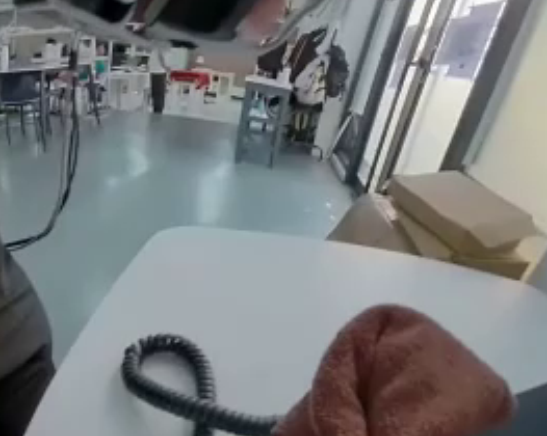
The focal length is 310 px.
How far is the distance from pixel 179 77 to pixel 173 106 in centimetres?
41.7

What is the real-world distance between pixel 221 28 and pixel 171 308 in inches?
8.47

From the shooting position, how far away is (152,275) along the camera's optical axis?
1.006 feet

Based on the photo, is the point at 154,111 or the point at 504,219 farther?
the point at 154,111

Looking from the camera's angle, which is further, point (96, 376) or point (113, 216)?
point (113, 216)

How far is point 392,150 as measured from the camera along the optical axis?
197.1 cm

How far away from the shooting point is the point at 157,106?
180.86 inches

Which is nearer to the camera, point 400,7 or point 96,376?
point 96,376

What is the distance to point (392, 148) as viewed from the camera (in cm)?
197.6

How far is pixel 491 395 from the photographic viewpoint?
0.075 m

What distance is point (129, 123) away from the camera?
158.00 inches

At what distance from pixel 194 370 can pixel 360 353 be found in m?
0.145

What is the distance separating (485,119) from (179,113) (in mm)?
4229

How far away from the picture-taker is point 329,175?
3058mm

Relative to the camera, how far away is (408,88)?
6.182 feet

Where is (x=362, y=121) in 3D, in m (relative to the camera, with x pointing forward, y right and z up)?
(2.630, 0.721, 0.847)

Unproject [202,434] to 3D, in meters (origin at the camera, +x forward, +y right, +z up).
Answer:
(0.155, -0.047, -0.117)

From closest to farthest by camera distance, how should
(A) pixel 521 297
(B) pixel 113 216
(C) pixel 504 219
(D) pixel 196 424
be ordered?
(D) pixel 196 424 → (A) pixel 521 297 → (C) pixel 504 219 → (B) pixel 113 216

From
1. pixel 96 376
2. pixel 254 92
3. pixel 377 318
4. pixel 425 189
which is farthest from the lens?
pixel 254 92

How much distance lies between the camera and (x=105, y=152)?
3.001 metres

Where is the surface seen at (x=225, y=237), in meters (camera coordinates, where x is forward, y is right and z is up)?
(0.386, -0.057, -0.023)

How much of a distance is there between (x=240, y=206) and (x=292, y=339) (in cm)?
201.6

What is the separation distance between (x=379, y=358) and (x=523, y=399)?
0.101 m
